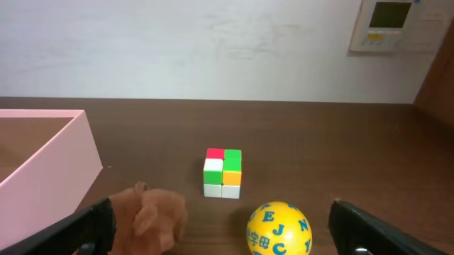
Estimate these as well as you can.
If I crop the image to keep only what lies left of the gripper, will the brown plush still be in the crop?
A: yes
B: no
-> A
Moving the brown plush the greatest distance sideways to touch a side border, which border, right or left, would it touch?
A: left
B: right
-> B
If this image is rotated 90 degrees counterclockwise, would the yellow letter ball end up below or above the gripper?
A: above
B: below
-> A
Trimming the picture strip by strip from its bottom, does the brown plush survive longer than the colour cube @ (223, 172)?
A: yes
B: no
-> B
